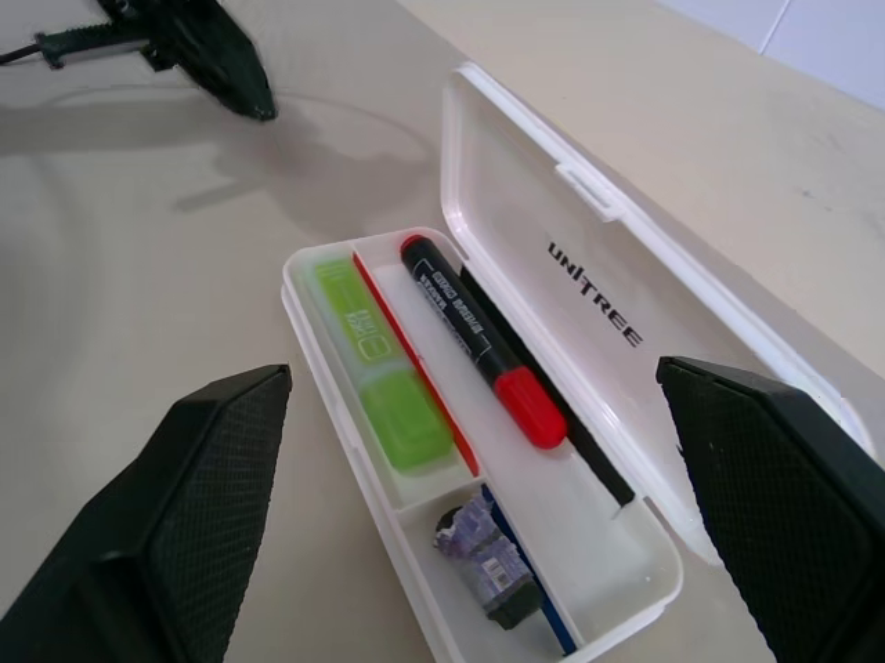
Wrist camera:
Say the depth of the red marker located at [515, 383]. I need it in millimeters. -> roughly 228 millimeters
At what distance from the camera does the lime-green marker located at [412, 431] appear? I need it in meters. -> roughly 0.206 meters
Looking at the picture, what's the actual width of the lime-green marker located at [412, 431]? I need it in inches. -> roughly 1.0 inches
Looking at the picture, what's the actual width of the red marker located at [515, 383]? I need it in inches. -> roughly 0.6 inches
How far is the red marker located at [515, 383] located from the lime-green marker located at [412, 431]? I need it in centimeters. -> roughly 5.0 centimeters
